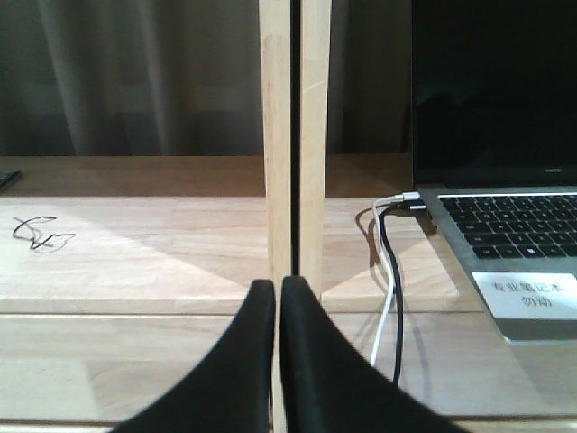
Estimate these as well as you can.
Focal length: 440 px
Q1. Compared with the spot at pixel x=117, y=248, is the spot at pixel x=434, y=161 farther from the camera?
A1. Yes

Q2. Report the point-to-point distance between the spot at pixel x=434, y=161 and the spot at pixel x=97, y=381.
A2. ~16 in

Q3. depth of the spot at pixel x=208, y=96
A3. ~27 in

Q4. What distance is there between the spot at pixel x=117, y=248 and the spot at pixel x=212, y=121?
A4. ~13 in

